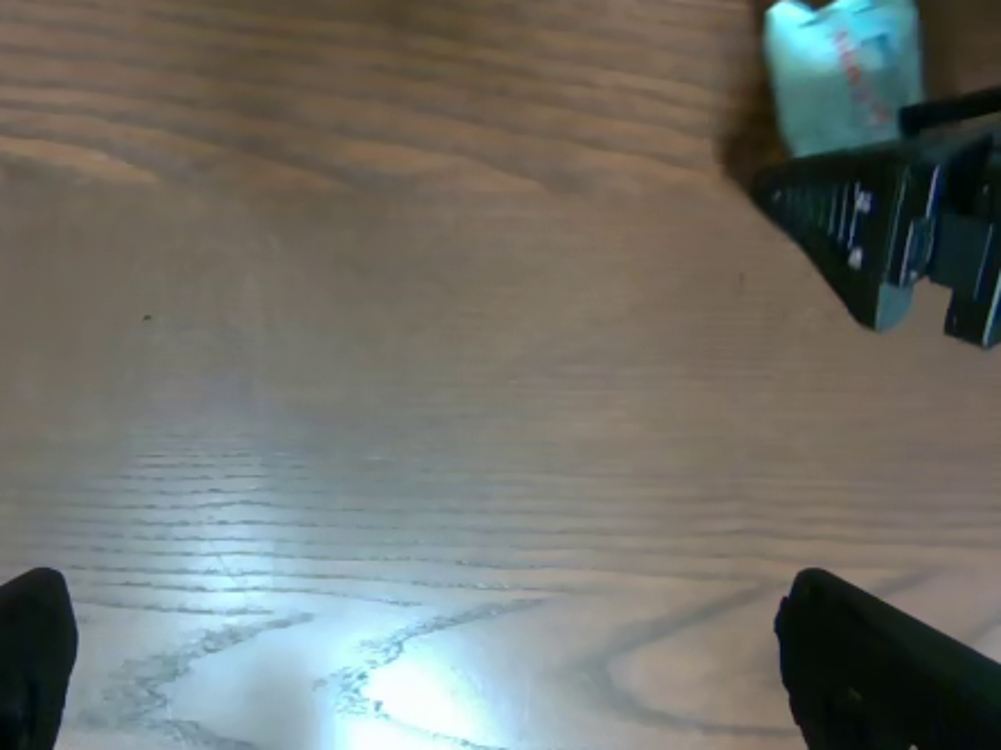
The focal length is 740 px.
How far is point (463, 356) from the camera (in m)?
0.32
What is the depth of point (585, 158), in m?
0.32
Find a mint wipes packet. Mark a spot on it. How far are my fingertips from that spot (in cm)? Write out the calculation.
Where the fingertips would meet: at (413, 614), depth ~ 9.5 cm
Mint wipes packet: at (844, 48), depth ~ 31.3 cm
Ahead = object depth - fingertip depth = 31.3 - 9.5 = 21.8 cm
Right of the fingertips ~ 18.4 cm
Down from the fingertips ~ -16.6 cm
Straight-line distance = sqrt(ahead**2 + right**2 + down**2) = sqrt(21.8**2 + 18.4**2 + (-16.6)**2) = 33.0 cm
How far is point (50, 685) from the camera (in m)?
0.09
